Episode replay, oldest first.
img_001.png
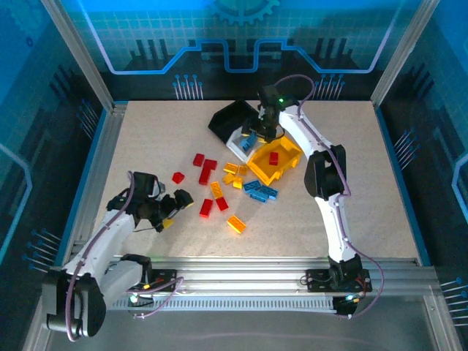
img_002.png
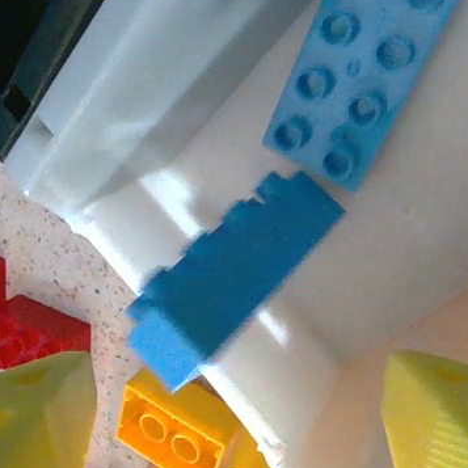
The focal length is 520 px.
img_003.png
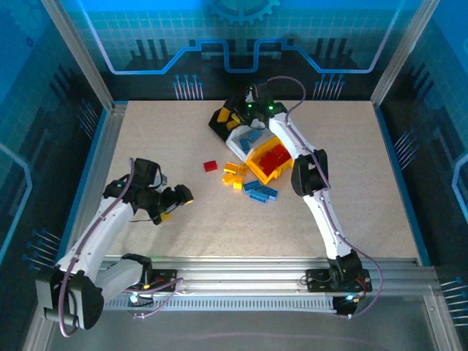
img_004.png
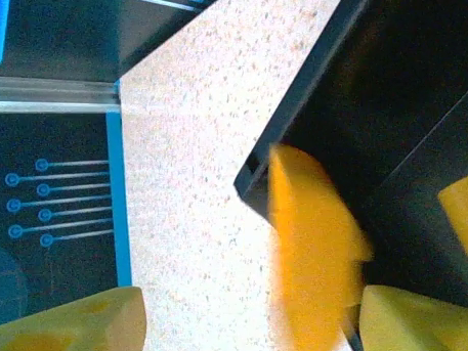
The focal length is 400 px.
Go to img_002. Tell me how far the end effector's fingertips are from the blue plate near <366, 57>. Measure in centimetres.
I'd put it at 9.0 cm.

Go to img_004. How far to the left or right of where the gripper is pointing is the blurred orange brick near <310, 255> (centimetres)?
Around 1.7 cm to the right.

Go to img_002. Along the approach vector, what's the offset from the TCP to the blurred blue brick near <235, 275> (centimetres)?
Roughly 3.9 cm.

